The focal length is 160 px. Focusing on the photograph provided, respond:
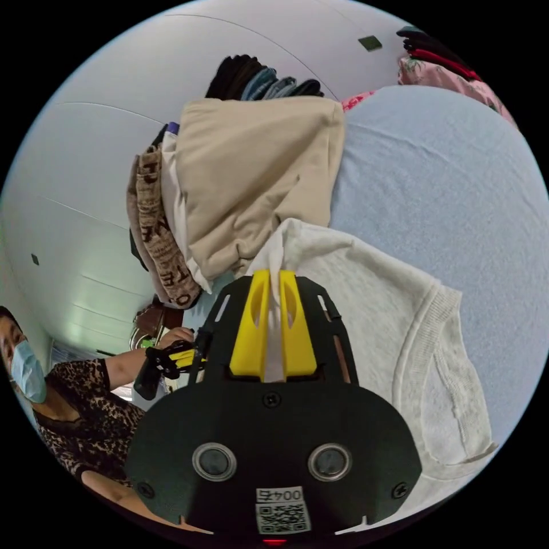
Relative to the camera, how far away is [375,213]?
194 mm

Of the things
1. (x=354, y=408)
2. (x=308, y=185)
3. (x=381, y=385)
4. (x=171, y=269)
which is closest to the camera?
(x=354, y=408)

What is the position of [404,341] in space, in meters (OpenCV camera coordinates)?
(0.139, 0.068, 0.129)

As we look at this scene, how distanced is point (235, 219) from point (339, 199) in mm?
206

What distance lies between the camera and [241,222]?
319 mm

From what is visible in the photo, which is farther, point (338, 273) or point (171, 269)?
point (171, 269)

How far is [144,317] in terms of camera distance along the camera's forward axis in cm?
119.4

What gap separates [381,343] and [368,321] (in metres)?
0.031

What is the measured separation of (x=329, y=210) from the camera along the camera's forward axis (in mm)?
222

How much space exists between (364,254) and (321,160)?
22.7 cm

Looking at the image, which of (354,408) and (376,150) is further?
(376,150)

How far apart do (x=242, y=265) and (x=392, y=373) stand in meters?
0.339

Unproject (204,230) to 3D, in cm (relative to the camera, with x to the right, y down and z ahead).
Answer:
(-14.2, -9.6, 29.7)

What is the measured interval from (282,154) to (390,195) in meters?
0.209

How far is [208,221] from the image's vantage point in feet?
0.950

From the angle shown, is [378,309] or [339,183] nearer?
[378,309]

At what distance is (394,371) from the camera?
0.411 ft

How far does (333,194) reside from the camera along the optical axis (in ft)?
0.861

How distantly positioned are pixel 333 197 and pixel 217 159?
22.6cm

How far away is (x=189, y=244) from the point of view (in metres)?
0.312

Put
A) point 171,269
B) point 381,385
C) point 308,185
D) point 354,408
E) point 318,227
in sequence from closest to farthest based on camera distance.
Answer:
point 354,408 < point 381,385 < point 318,227 < point 308,185 < point 171,269

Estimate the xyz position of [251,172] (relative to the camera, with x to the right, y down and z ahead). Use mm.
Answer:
(-43, -198, 261)

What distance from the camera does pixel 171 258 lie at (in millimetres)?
322
